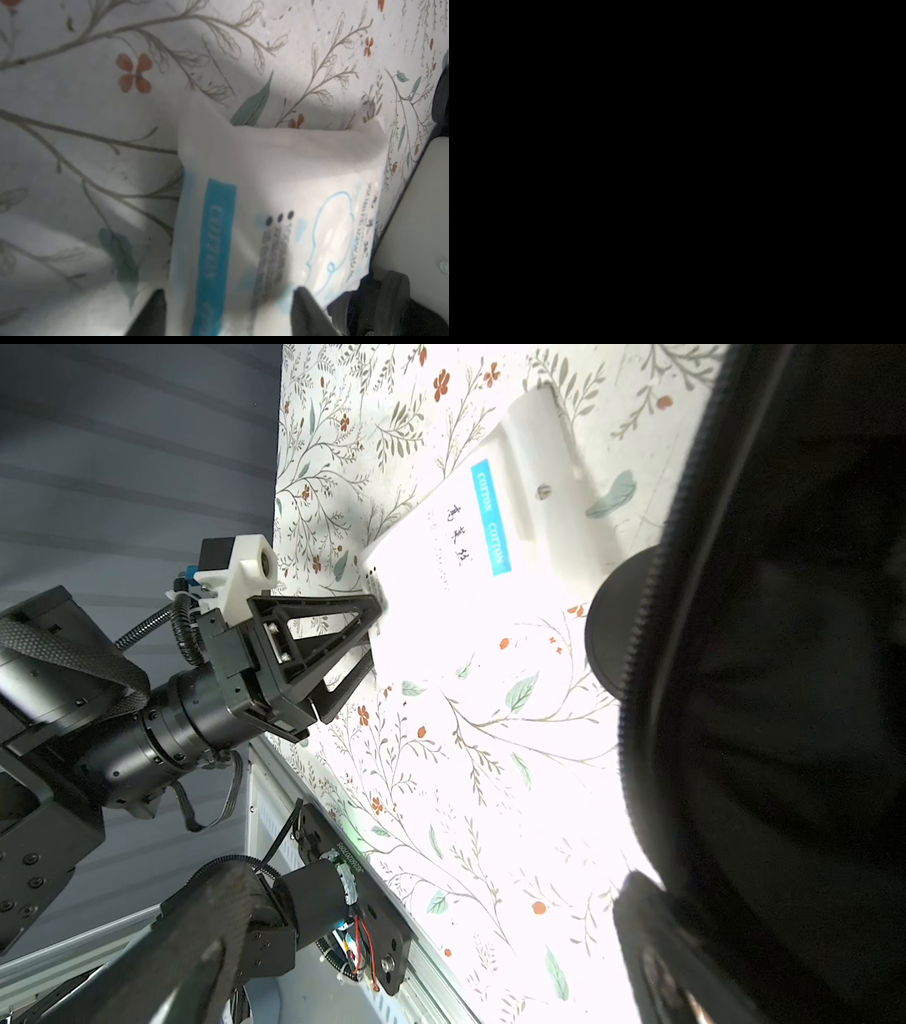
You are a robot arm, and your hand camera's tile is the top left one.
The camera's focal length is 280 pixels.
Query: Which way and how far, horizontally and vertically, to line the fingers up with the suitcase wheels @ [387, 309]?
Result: right by 11.1 cm, then down by 9.4 cm
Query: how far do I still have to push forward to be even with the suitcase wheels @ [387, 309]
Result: 6.2 cm
